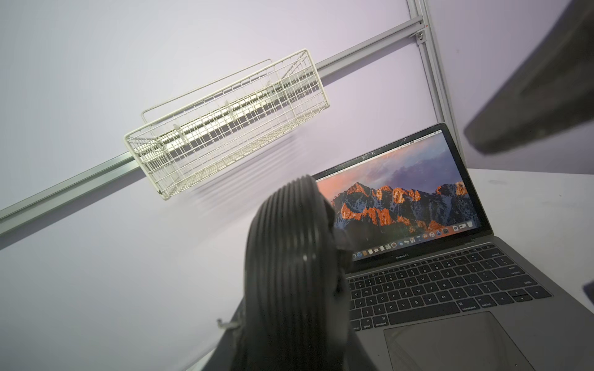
- I want to know how far the spot at (x=439, y=99) is from the camera. [millimeters]
= 594
- am i right that the spot at (x=434, y=246) is further from camera than the spot at (x=335, y=347)
Answer yes or no.
= yes
- So which is further, the spot at (x=209, y=70) or the spot at (x=507, y=104)?
= spot at (x=209, y=70)
- Need depth of the spot at (x=254, y=196) from the camera. [millimeters]
= 468
- What's the camera depth reading for the spot at (x=118, y=237)? [millimeters]
= 391
